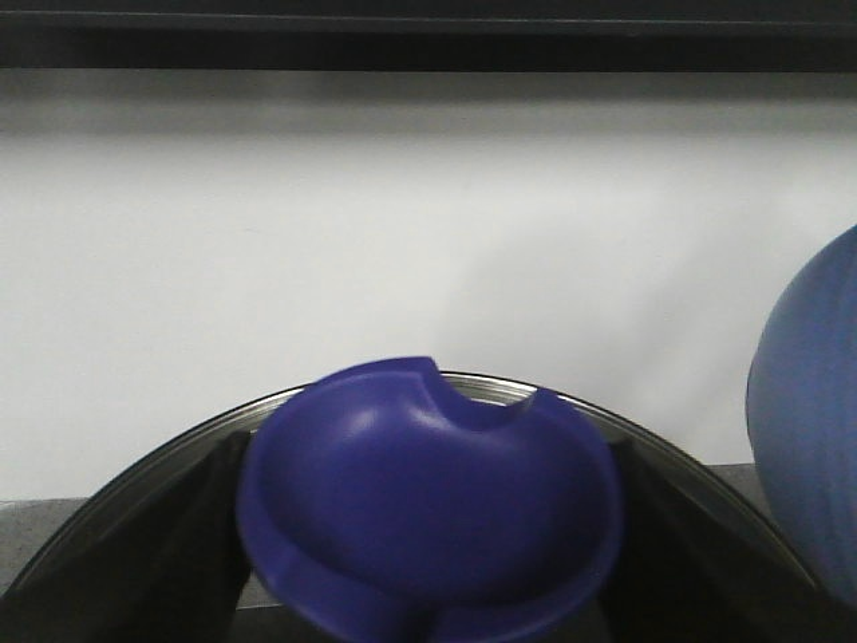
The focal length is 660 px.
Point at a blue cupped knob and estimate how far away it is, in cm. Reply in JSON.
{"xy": [411, 509], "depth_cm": 10.8}
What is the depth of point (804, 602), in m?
0.07
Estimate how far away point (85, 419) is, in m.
0.45
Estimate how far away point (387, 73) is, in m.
0.36
